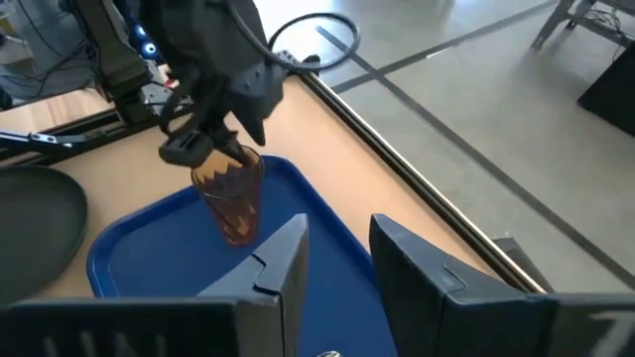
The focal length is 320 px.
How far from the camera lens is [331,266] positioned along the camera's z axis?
50.8 centimetres

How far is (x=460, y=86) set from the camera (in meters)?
2.234

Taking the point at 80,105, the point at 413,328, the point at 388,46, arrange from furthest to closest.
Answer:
the point at 388,46, the point at 80,105, the point at 413,328

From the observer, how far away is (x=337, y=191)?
595mm

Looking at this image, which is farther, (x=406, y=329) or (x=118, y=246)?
(x=118, y=246)

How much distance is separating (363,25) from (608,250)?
2240 millimetres

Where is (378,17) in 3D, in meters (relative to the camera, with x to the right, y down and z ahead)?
(0.527, -1.388, 2.767)

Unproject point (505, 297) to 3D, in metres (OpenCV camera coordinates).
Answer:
(0.034, 0.022, 0.057)

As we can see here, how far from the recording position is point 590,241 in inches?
61.33

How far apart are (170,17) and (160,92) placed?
44.0cm

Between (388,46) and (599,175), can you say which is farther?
(388,46)

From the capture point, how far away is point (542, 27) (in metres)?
2.777

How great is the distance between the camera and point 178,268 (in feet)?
1.653

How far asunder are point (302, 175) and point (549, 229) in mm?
1574

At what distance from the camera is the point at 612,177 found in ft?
5.953

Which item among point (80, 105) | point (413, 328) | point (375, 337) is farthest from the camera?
point (80, 105)

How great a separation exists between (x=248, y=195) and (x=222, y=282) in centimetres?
36.4

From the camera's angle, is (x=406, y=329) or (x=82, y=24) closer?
(x=406, y=329)

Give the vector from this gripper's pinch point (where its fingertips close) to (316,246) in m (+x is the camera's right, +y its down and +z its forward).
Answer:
(-0.014, 0.096, 0.420)

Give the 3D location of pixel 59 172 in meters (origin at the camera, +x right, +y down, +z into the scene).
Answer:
(-0.462, -0.009, 0.565)

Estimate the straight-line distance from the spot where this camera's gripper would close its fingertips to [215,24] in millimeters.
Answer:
236

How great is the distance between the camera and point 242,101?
0.339 metres

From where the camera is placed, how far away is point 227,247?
528mm

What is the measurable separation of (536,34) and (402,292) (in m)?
3.426

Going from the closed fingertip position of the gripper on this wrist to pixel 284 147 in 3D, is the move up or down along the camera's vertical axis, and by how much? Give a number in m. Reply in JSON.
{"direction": "up", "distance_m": 0.080}

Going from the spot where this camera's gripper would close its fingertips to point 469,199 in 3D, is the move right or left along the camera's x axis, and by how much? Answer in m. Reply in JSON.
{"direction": "right", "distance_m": 0.780}

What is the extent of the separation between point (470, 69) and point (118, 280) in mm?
2547
